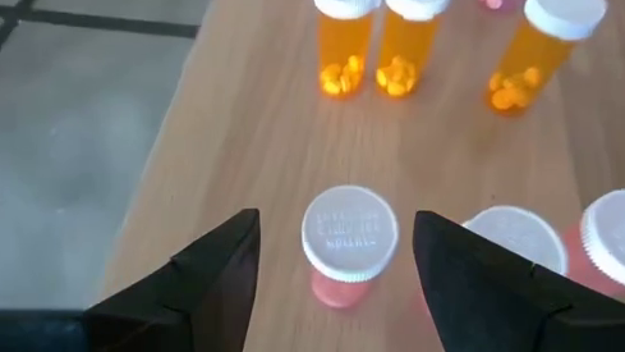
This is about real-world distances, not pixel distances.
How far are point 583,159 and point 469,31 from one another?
0.20 metres

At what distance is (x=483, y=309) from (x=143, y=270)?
0.14 m

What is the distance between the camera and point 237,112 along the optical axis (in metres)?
0.20

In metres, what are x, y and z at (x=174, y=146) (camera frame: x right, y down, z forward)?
(-0.065, -0.014, 0.194)

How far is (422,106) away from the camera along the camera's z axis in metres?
0.20

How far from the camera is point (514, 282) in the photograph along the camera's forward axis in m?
0.07

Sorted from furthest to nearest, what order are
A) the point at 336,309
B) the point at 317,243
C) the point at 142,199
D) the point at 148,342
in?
the point at 142,199 → the point at 336,309 → the point at 317,243 → the point at 148,342

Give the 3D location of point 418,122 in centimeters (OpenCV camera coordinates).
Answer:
(5.1, -2.6, 19.8)

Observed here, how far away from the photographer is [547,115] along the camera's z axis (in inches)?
7.85

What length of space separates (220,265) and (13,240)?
1.42 m

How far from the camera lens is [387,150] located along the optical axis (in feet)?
0.63

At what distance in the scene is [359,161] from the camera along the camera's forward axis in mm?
189

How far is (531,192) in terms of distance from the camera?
0.595 ft

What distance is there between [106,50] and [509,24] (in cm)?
160.5

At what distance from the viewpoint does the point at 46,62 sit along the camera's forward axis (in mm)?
1492

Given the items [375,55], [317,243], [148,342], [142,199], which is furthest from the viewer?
[375,55]

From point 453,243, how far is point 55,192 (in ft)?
4.68

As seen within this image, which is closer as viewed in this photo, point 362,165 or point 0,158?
point 362,165

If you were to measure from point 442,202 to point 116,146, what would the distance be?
1.34m

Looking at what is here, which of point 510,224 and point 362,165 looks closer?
point 510,224

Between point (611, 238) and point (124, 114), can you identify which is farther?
point (124, 114)

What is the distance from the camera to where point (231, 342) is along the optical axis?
7.8cm

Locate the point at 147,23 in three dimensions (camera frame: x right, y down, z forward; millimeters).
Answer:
(-643, -592, 1571)
